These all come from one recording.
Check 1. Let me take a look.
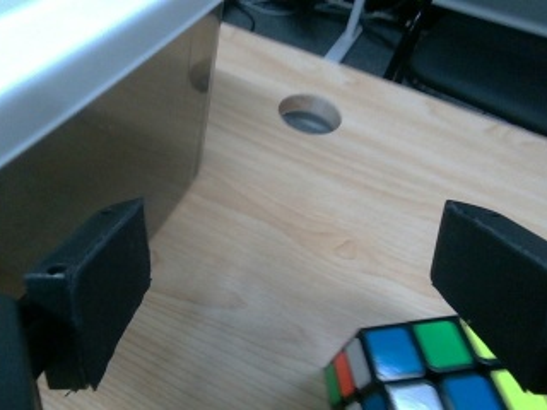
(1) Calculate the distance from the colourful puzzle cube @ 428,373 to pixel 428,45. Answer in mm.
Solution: 829
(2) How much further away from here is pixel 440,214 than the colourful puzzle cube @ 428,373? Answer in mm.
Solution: 124
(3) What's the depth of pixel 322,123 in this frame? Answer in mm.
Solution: 296
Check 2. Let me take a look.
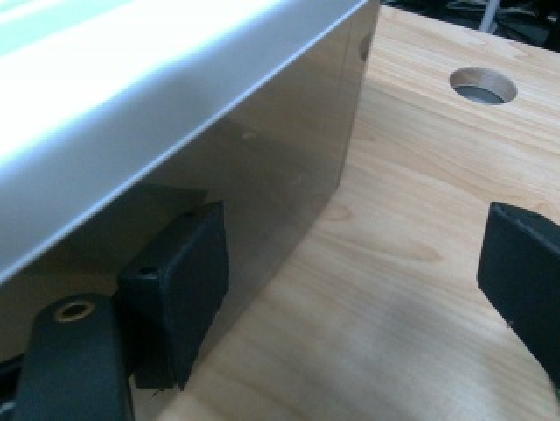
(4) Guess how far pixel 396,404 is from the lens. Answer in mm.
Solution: 142
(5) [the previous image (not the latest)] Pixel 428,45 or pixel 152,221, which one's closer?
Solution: pixel 152,221
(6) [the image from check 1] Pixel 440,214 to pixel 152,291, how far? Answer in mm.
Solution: 183
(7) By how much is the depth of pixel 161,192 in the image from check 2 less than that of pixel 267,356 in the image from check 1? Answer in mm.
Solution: 90
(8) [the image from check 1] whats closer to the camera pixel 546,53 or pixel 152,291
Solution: pixel 152,291
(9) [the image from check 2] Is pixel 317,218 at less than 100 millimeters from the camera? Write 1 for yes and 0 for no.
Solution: 0
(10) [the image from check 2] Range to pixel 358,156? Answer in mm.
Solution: 230
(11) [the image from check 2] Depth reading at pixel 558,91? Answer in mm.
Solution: 264
